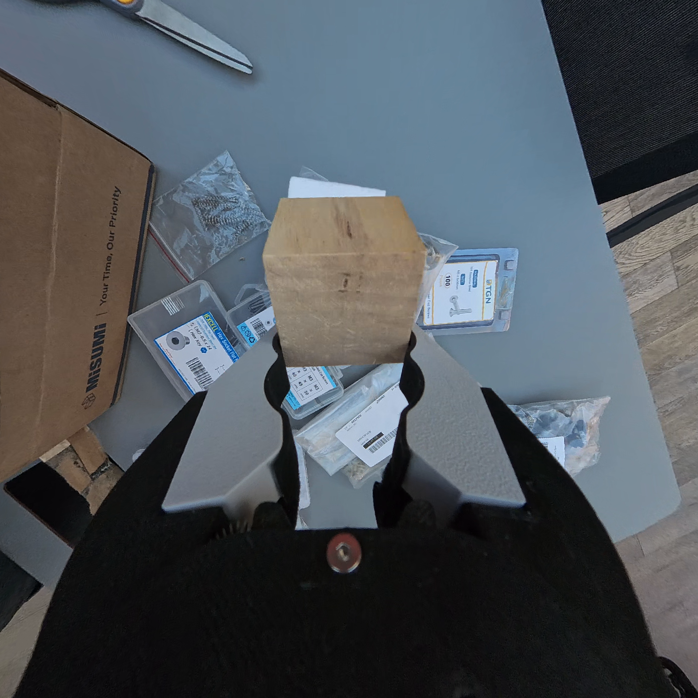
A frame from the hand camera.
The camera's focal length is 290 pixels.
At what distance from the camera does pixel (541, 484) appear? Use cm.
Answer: I'd estimate 6.5 cm.
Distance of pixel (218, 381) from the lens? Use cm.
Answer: That's 9.6 cm.
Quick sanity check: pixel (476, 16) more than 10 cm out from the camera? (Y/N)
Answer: Y.
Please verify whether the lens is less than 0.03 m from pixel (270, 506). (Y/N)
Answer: N.
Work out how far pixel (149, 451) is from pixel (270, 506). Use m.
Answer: I get 0.036 m.
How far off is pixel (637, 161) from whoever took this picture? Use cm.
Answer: 33.8 cm, roughly.
